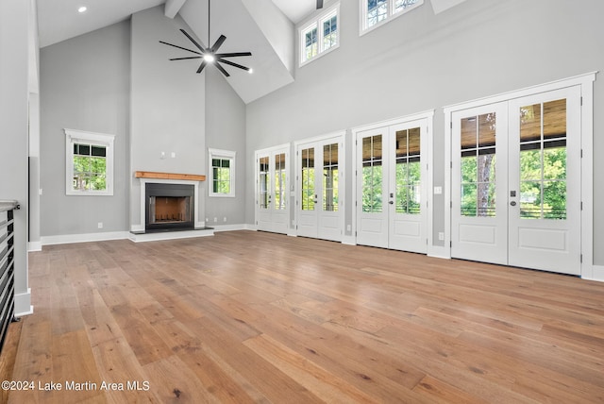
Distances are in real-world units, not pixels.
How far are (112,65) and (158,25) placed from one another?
4.97 feet

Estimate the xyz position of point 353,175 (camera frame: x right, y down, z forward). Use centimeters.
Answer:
(108, -56, 608)

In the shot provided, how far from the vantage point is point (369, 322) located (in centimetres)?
219

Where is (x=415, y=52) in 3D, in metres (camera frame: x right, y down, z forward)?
(1.97, -2.60, 5.04)

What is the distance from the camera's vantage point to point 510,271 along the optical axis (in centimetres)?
383

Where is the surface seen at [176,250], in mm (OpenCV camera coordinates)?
(-2309, 891, 5320)

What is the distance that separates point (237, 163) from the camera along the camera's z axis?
355 inches

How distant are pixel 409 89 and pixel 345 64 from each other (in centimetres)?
168

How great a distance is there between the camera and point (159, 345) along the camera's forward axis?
5.96 ft

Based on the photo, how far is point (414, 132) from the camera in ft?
16.8

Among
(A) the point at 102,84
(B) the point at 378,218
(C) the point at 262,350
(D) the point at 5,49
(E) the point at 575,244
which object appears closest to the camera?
(C) the point at 262,350

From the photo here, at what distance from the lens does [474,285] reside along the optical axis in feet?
10.5

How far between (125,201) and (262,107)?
443cm

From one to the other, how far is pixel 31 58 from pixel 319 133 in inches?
201

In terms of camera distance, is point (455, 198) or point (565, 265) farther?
point (455, 198)

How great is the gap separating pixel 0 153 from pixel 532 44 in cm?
587

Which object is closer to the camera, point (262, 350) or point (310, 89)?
point (262, 350)

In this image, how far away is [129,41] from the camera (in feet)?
23.1

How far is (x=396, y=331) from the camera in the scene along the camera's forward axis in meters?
2.04

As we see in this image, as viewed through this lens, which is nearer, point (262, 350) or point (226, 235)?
point (262, 350)

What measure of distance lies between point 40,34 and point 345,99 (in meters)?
6.00

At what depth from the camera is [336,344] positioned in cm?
186

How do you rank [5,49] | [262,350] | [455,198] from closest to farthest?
[262,350], [5,49], [455,198]
